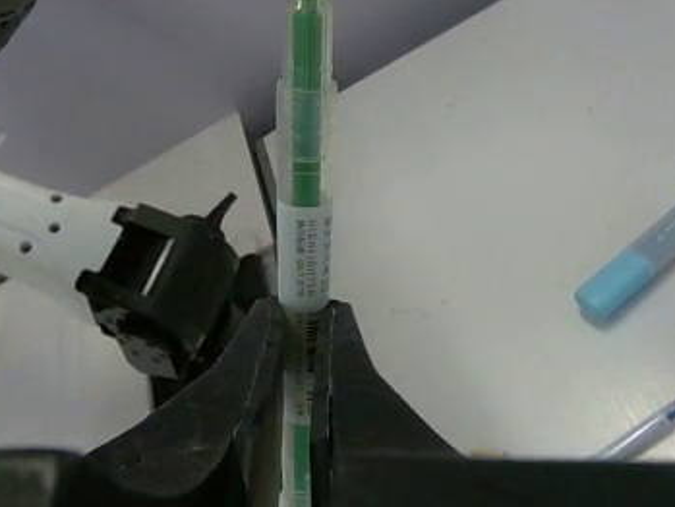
Distance, the surface at column 202, row 192 to the surface at column 113, row 124?
=> Approximately 11.6cm
How far apart are the surface at column 99, row 413 and the surface at column 29, row 194 in real space, point to point?
=> Approximately 21.3cm
The surface at column 385, row 386 vs the surface at column 202, row 192, which is nearer the lens?
=> The surface at column 385, row 386
